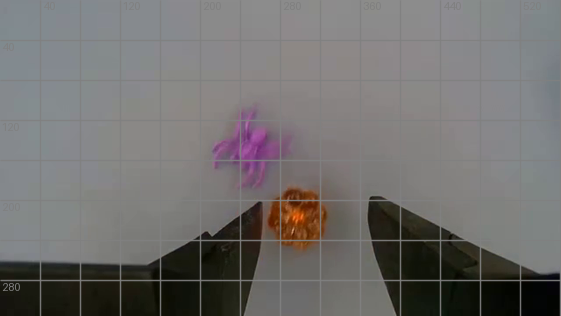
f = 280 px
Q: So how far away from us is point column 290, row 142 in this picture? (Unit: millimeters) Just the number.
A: 121
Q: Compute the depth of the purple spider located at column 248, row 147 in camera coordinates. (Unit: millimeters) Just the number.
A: 117
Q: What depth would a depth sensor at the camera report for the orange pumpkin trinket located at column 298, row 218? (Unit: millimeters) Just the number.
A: 108
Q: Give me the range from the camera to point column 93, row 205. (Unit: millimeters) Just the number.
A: 112
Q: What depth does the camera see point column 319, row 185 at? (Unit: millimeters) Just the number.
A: 120
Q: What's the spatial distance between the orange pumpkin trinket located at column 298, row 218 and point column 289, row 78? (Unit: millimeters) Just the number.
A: 60
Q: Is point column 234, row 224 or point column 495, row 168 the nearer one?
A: point column 234, row 224
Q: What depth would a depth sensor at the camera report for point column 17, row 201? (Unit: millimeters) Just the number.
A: 110
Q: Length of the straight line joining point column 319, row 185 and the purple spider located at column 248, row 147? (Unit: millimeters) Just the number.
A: 34
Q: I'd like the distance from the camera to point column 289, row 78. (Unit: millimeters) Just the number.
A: 123
